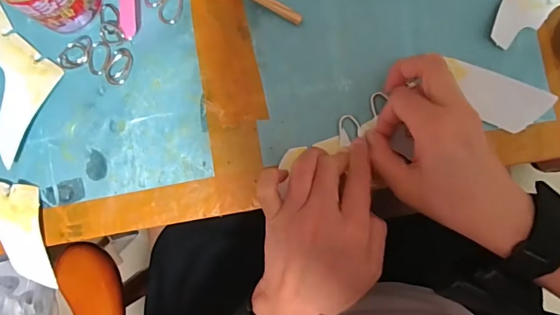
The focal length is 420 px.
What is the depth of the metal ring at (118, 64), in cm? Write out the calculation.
Opposite edges: (128, 49), (111, 84)
Real size ~ 3.5 cm
Size in the image = sqrt((128 - 111)**2 + (84 - 49)**2) = 39 px
Depth = focal length * real size / size in the image = 420 * 3.5 / 39 = 37.7 cm
